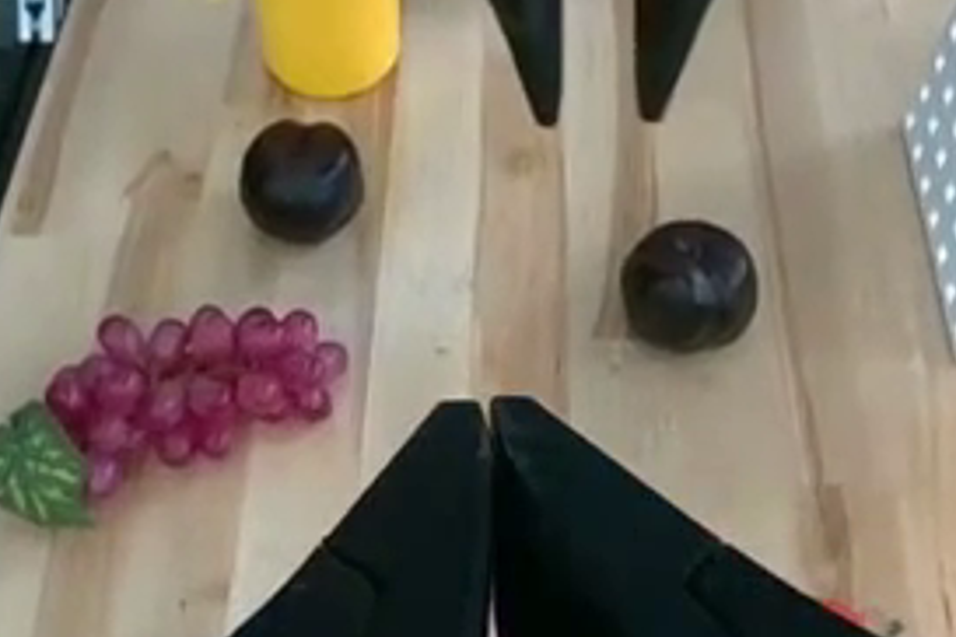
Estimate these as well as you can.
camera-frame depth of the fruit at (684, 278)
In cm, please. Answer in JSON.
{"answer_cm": 46.7}
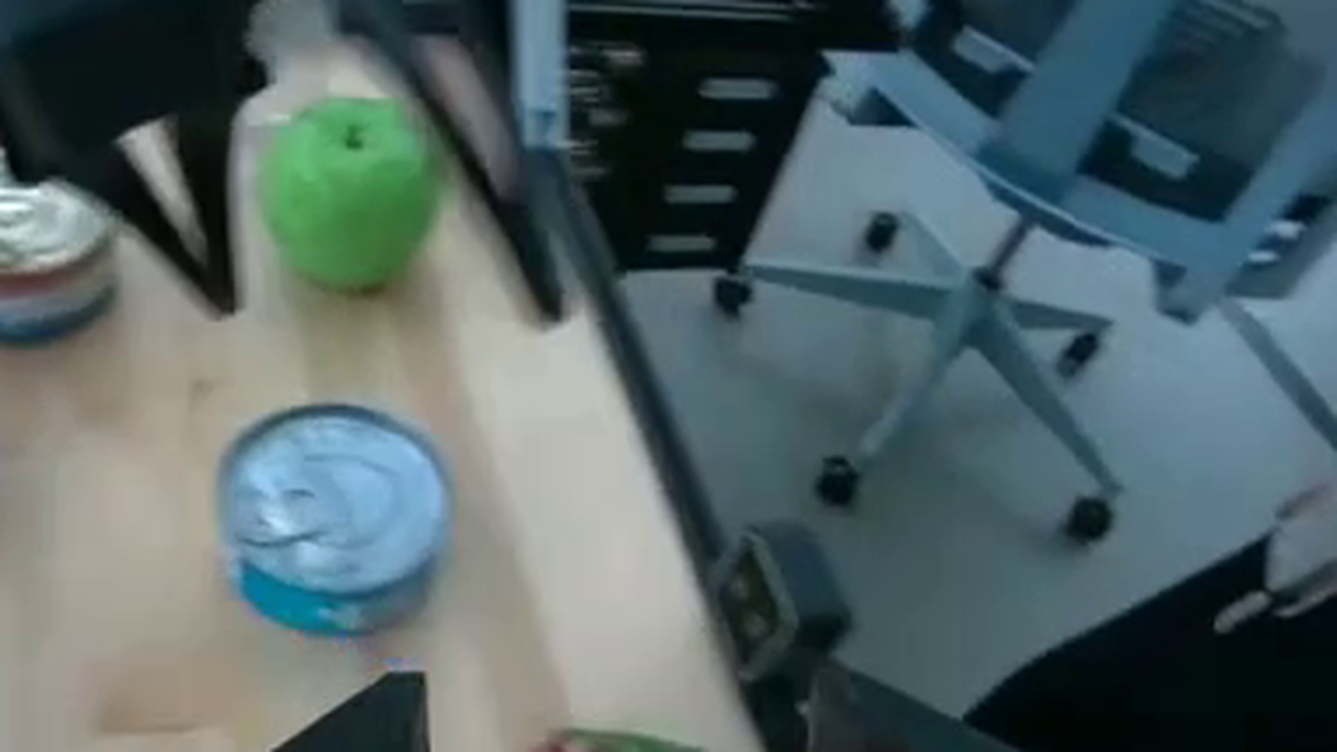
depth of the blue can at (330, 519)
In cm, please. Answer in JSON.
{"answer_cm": 40.6}
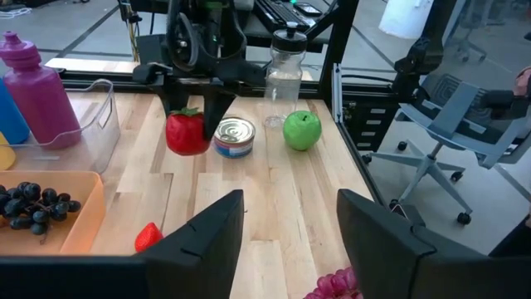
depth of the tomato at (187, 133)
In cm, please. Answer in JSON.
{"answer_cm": 34.5}
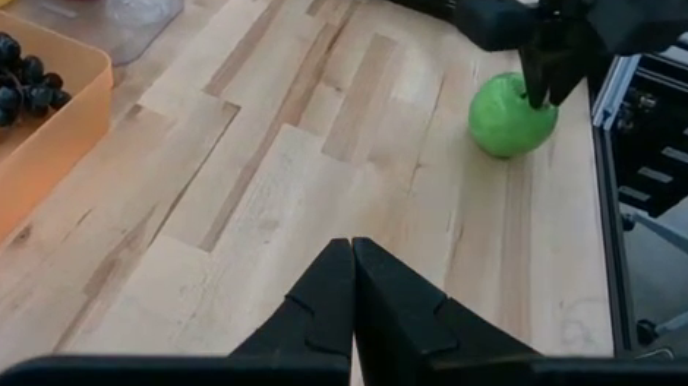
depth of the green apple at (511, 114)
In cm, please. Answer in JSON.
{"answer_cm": 43.4}
